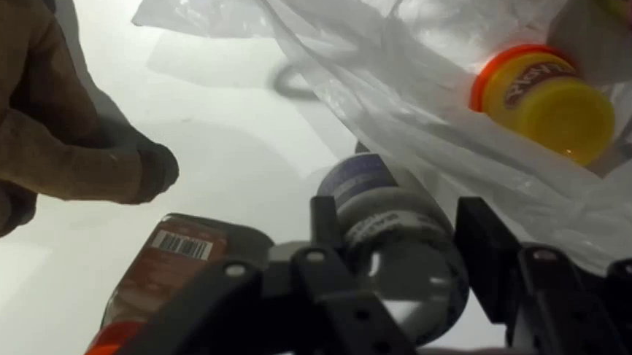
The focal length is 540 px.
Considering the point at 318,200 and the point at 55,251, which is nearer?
the point at 318,200

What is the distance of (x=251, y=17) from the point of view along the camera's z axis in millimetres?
188

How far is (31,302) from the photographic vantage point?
1.127 feet

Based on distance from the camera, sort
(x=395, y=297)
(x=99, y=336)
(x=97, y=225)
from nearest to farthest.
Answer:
1. (x=395, y=297)
2. (x=99, y=336)
3. (x=97, y=225)

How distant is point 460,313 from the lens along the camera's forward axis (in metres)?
0.16

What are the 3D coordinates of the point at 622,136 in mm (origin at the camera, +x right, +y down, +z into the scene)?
(149, -20, 264)

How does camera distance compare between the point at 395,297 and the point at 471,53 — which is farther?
the point at 471,53

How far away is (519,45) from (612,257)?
10.8 cm

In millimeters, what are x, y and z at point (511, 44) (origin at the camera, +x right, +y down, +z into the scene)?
(94, -65, 260)

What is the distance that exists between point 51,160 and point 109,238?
0.310ft

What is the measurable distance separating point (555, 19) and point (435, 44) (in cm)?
5.7

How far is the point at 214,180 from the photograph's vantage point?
0.30m

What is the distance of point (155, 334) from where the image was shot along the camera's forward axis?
0.10 meters

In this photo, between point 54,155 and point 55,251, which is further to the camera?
point 55,251

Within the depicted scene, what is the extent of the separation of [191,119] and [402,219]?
0.16 m

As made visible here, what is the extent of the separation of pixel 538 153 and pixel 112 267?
0.25 meters

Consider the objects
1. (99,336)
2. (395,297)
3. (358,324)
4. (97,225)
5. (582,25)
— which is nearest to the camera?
(358,324)

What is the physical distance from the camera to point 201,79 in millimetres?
276

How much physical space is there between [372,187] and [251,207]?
0.14 metres

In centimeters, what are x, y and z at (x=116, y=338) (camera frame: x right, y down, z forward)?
(-8.2, 6.6, 22.1)

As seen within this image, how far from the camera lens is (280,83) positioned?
275 millimetres

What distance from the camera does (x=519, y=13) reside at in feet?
0.83

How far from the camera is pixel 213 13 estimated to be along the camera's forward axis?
0.19 meters
